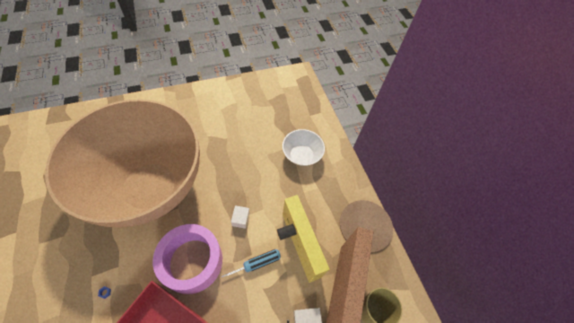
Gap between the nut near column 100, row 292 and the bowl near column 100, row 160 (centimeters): 10.1
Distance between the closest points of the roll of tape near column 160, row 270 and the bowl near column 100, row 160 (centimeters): 2.9
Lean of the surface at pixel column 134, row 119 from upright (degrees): 19
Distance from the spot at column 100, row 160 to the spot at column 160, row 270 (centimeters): 24.9
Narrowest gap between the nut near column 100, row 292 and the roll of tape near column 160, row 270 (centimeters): 8.1
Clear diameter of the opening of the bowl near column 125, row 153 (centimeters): 22.5
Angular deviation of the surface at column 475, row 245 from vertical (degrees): 0
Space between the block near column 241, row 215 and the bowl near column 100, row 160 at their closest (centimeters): 8.7
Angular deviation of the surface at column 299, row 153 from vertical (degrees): 90
